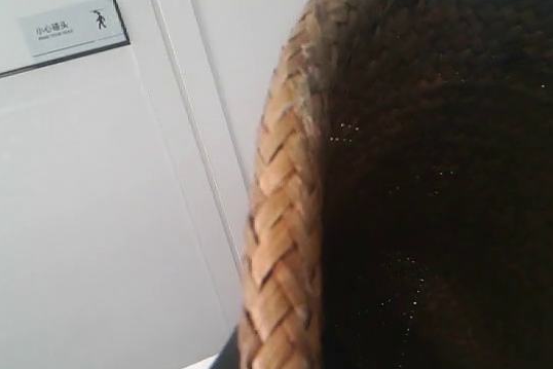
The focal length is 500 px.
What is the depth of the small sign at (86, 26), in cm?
73.4
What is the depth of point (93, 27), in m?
0.791
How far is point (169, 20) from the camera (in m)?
0.828
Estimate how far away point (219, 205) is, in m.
0.979
